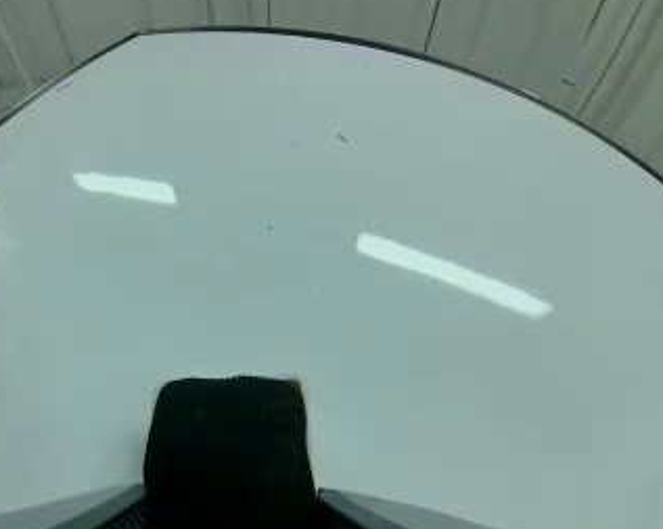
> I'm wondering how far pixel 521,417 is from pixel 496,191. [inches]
5.9 in or so.
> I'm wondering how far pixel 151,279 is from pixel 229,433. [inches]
3.8 in or so.
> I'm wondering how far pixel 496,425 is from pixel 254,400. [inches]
4.3 in or so.
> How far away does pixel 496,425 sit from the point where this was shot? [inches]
About 5.0 in.
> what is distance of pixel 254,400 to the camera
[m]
Depth: 0.092 m.
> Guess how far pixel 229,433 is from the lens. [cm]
Its depth is about 8.4 cm.
